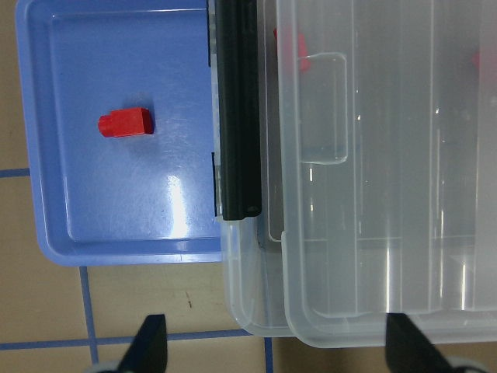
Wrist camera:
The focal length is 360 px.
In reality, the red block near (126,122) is 0.031 m wide.
